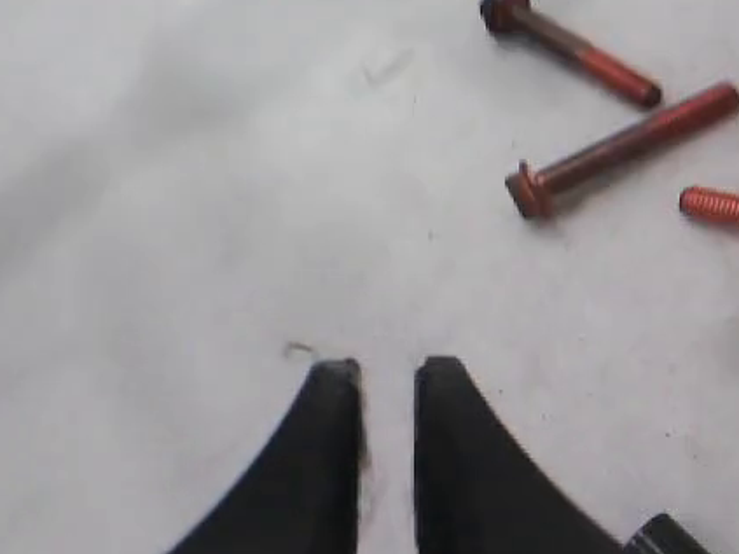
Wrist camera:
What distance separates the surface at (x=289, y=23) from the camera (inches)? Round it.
14 inches
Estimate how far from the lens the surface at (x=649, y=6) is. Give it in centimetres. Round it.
29 centimetres
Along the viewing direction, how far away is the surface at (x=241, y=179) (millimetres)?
337 millimetres
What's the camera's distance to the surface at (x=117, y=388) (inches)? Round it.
13 inches
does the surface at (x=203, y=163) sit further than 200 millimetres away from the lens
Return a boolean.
true
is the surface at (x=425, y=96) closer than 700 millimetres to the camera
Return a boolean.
true
